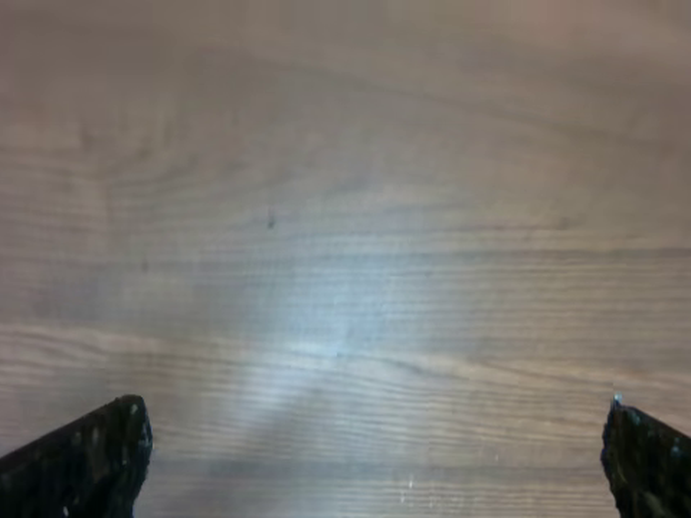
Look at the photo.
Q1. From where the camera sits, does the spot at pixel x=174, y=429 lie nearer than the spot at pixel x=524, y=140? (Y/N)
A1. Y

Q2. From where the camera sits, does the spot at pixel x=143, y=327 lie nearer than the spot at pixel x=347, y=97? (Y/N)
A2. Y

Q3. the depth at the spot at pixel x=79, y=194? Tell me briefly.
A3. 12.1 inches, roughly.

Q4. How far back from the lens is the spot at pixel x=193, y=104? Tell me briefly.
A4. Around 13.2 inches.

